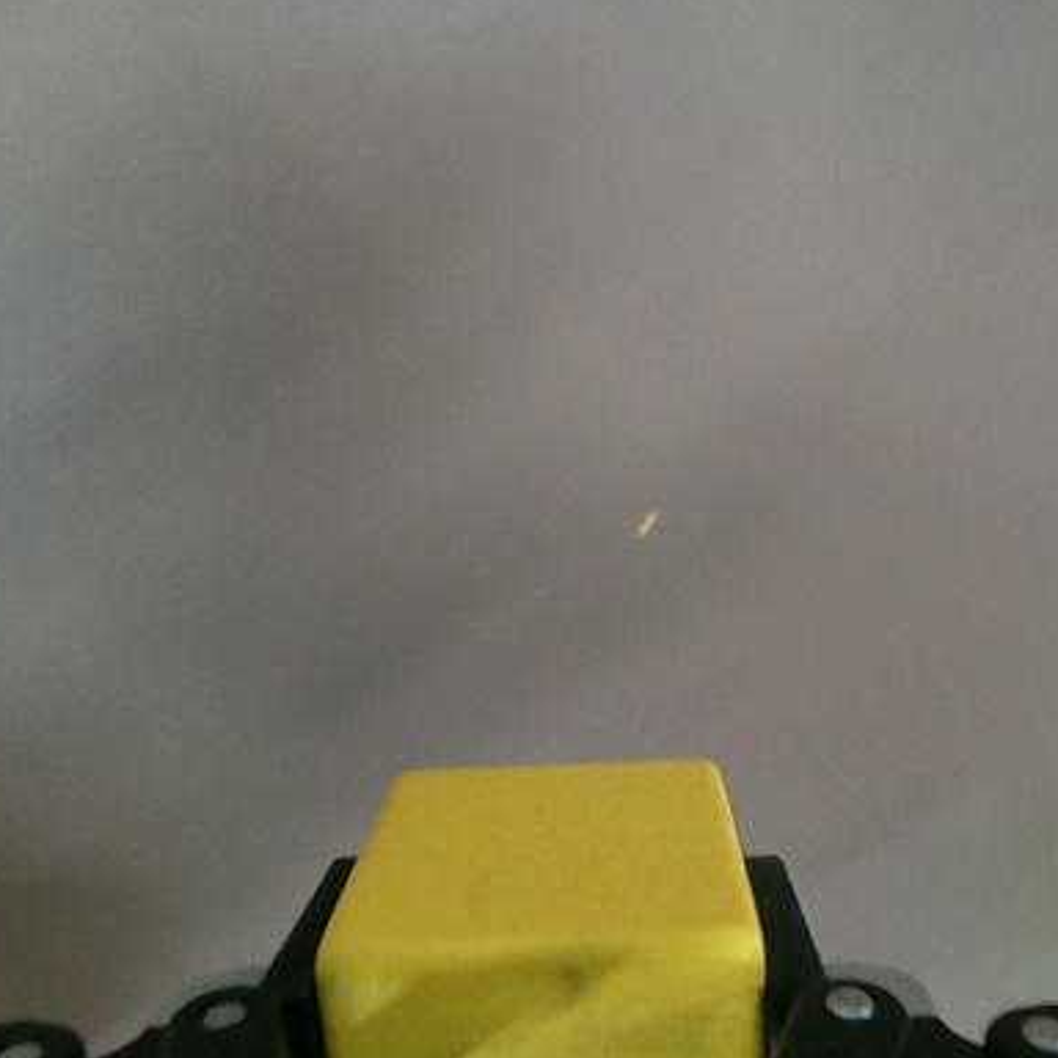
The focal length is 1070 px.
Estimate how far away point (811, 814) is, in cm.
45.3
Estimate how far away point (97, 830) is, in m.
0.406
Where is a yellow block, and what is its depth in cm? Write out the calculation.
Position in the image: (541, 960)
Opposite edges: (318, 968), (761, 968)
Apparent span = 761 - 318 = 443 px
Actual span ≈ 5.1 cm
Distance = focal length · actual span / apparent span = 1070 · 5.1 / 443 = 12.3 cm
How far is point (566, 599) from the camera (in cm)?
38.4
